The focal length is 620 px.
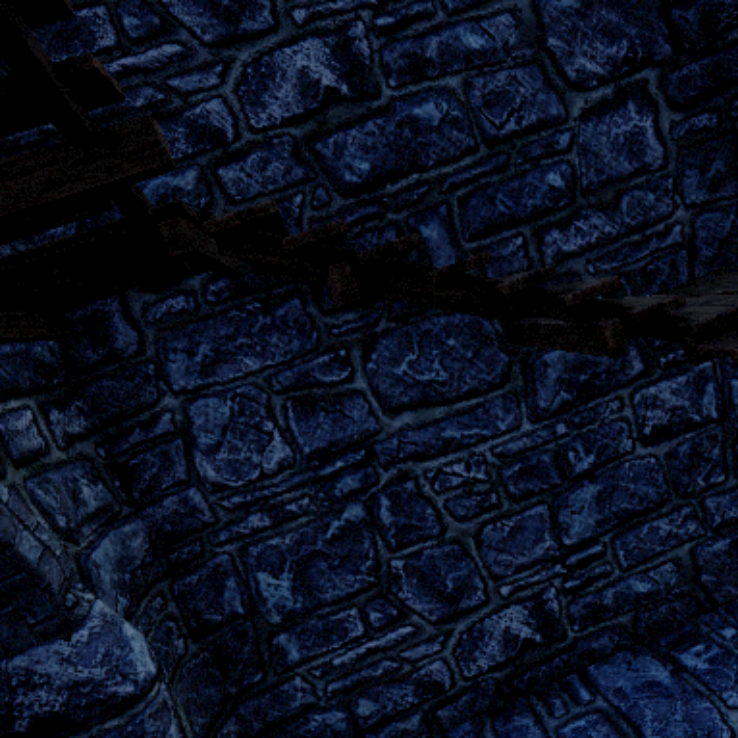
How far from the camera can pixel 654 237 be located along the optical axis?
5.33 meters

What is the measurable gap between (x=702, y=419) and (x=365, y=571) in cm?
345

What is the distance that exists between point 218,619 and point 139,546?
0.95m

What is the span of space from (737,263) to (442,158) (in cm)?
284

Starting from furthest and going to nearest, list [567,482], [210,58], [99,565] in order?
[567,482]
[210,58]
[99,565]

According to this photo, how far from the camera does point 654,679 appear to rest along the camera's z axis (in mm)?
5113

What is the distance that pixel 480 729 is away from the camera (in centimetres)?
541

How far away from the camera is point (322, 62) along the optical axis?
505 centimetres

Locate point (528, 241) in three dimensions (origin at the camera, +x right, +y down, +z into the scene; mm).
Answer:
(1396, -1080, 5257)

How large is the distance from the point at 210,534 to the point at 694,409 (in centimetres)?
450

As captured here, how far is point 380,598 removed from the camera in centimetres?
542

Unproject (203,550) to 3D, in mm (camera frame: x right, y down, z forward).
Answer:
(-1361, 1537, 5276)

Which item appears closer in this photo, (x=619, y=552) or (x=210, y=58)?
(x=210, y=58)

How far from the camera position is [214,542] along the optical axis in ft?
17.3

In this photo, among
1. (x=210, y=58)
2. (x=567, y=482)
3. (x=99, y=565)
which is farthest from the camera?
(x=567, y=482)

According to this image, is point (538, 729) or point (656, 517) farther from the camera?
point (656, 517)

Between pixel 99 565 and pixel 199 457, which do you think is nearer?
pixel 99 565

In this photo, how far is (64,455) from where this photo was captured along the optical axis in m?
4.56

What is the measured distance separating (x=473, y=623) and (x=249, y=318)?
11.1 feet

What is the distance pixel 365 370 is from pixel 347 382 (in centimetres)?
18

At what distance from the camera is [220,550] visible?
529 cm

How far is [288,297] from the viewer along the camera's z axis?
517cm

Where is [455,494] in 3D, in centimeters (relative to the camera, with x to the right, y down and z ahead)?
(79, 113, 539)
